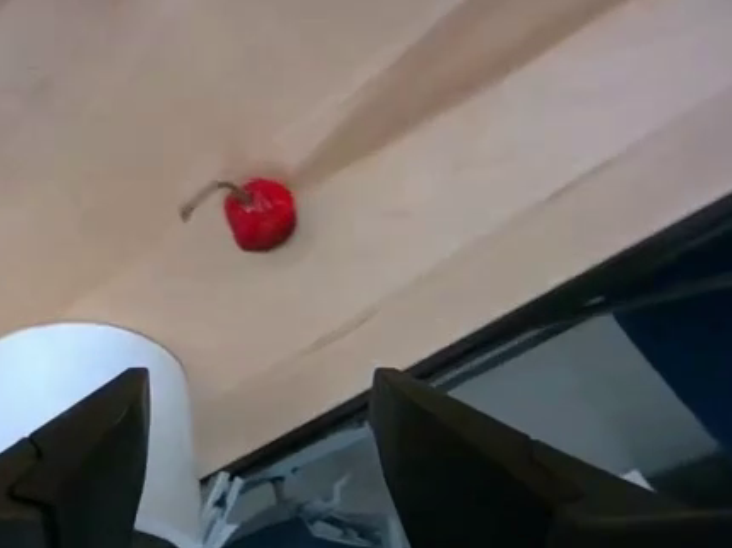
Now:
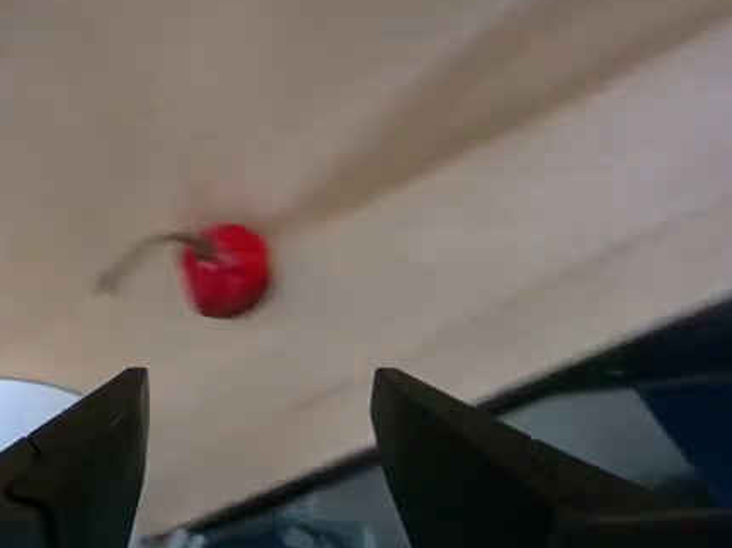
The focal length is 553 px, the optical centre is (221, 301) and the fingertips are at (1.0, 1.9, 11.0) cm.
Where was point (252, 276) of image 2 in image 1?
[282, 218]
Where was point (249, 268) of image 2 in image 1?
[278, 211]
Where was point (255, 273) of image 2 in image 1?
[283, 216]
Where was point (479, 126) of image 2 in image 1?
[458, 83]
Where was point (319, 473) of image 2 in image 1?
[339, 413]
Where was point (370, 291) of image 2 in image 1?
[376, 230]
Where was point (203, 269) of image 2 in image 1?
[243, 213]
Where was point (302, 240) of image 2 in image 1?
[320, 187]
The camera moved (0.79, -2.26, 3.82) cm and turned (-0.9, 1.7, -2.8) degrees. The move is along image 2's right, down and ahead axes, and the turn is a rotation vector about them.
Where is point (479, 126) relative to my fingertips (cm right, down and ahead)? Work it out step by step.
Same point in image 1: (458, 83)
Lens distortion: small
With the camera's turn undone = (458, 83) rotated by (0.9, -1.7, 2.8) degrees = (451, 87)
Shift in y = 87 - 126 = -39 px
Pixels from centre = 87 - 301 = -214 px
Depth = (focal length · move down - pixels from centre · move ahead) / shift = (553 · (-2.26) - (-214) · 3.82) / (-39) = (-1249.78 - (-817.48)) / (-39) = -432.3 / (-39) = 11.1 cm
Right of the camera = (x - centre x) · depth / focal length = (479 - 221) · 11.1 / 553 = 5.2 cm
Down from the camera = (y - centre y) · depth / focal length = (126 - 301) · 11.1 / 553 = -3.5 cm
From the fingertips = (right, down, depth) - fingertips = (5.2, -3.5, 11.1) - (1.0, 1.9, 11.0) = (4.2, -5.4, 0.1) cm
Between the fingers? no
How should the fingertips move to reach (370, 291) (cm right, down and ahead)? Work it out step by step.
Same point in image 1: (376, 230)
Lens distortion: small
With the camera's turn undone = (376, 230) rotated by (0.9, -1.7, 2.8) degrees = (362, 229)
Shift in y = 229 - 291 = -62 px
Pixels from centre = 229 - 301 = -72 px
Depth = (focal length · move down - pixels from centre · move ahead) / shift = (553 · (-2.26) - (-72) · 3.82) / (-62) = (-1249.78 - (-275.04)) / (-62) = -974.74 / (-62) = 15.7 cm
Right of the camera = (x - centre x) · depth / focal length = (370 - 221) · 15.7 / 553 = 4.2 cm
Down from the camera = (y - centre y) · depth / focal length = (291 - 301) · 15.7 / 553 = -0.3 cm
From the fingertips = (right, down, depth) - fingertips = (4.2, -0.3, 15.7) - (1.0, 1.9, 11.0) = (3.2, -2.2, 4.7) cm
Between the fingers? no
